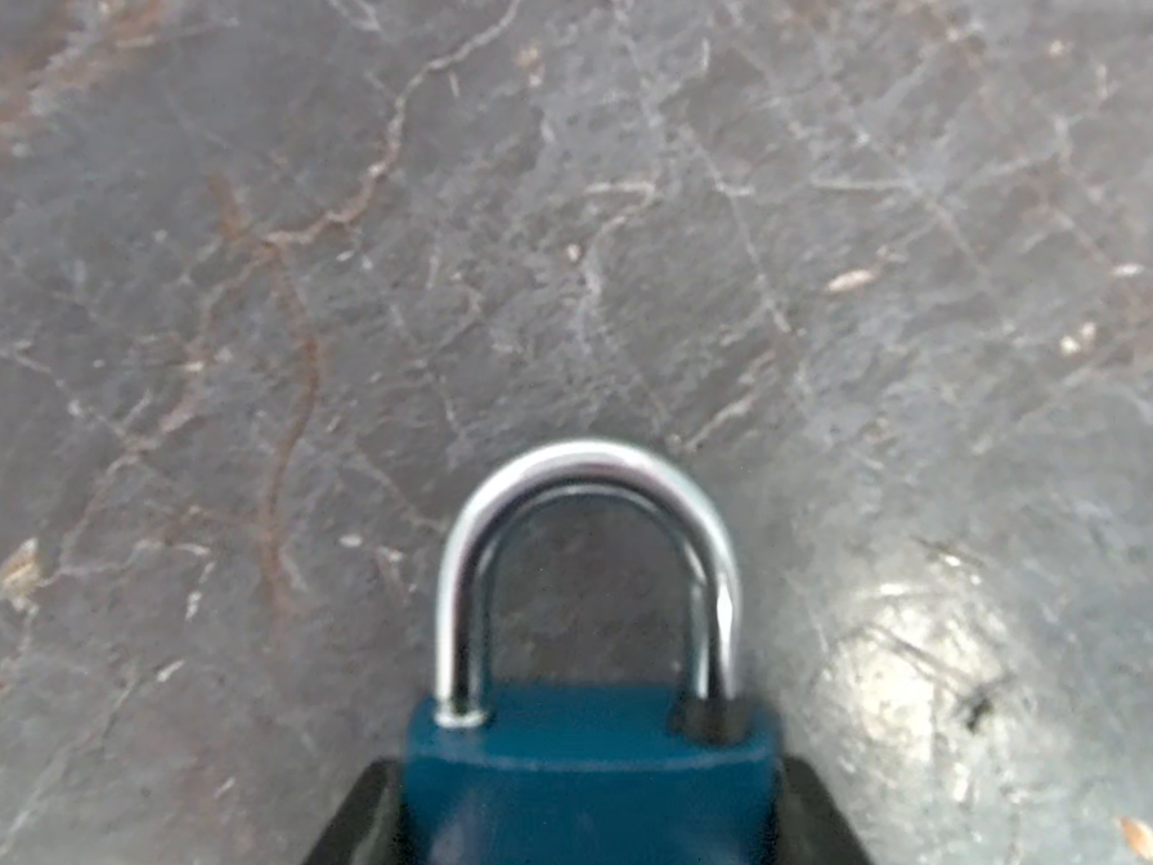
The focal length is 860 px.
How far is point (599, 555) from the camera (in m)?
0.095
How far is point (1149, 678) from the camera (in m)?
0.094
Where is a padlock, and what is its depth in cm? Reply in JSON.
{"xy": [583, 803], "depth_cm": 8.2}
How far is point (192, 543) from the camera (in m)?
0.097
